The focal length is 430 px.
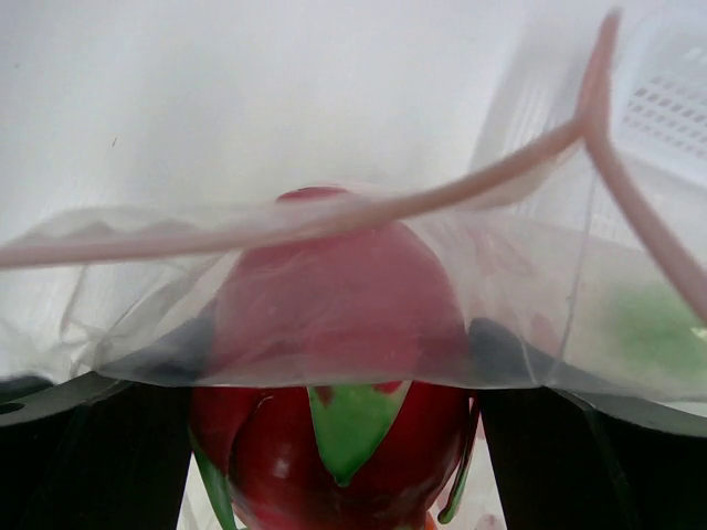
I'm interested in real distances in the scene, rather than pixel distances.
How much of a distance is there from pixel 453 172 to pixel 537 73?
11.7 cm

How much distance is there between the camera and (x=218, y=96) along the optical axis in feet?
1.08

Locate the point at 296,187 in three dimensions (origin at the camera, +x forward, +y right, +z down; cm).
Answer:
(33.3, -4.4, -6.3)

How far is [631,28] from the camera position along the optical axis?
1.244ft

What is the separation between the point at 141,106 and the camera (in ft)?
1.05

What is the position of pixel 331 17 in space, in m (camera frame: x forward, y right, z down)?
(0.343, -0.017, -0.201)

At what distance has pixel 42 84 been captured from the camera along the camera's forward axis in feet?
1.02

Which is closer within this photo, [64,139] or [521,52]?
[64,139]

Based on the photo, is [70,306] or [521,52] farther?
[521,52]

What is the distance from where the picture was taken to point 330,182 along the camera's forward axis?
1.104 ft

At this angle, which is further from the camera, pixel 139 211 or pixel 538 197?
pixel 538 197

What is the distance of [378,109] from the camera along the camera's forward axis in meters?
0.34

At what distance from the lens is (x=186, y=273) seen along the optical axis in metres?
0.31

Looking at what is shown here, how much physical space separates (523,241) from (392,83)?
0.541 ft

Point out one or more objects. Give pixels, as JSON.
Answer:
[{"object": "magenta dragon fruit", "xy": [331, 442]}]

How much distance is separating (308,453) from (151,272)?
0.825ft

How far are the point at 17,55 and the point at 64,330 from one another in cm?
20.2

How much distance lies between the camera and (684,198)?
0.38 meters
